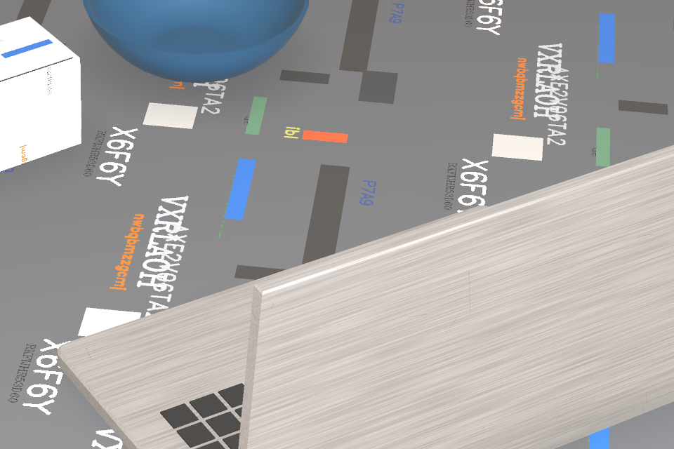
please estimate depth for the laptop at (x=419, y=334)
1: 127 centimetres 2: 194 centimetres 3: 297 centimetres
1
please estimate depth for the bowl at (x=196, y=34)
1: 176 centimetres 2: 280 centimetres 3: 444 centimetres
1
please estimate depth for the spot at pixel (x=514, y=217)
1: 69 centimetres 2: 125 centimetres 3: 38 centimetres
2
please estimate depth for the spot at pixel (x=117, y=433)
1: 66 centimetres 2: 202 centimetres 3: 140 centimetres 4: 96 centimetres
3
please estimate depth for the spot at pixel (x=174, y=353)
1: 69 centimetres 2: 145 centimetres
2
please estimate depth for the spot at pixel (x=235, y=271)
1: 96 centimetres 2: 154 centimetres 3: 60 centimetres 4: 245 centimetres
2
What margin of depth does the spot at pixel (x=436, y=36) have over the spot at pixel (x=613, y=283)?
1: 67 centimetres 2: 20 centimetres 3: 30 centimetres 4: 45 centimetres
4
How far from the camera would you say the spot at pixel (x=638, y=151) is?
1: 167 centimetres 2: 87 centimetres 3: 610 centimetres 4: 319 centimetres
1
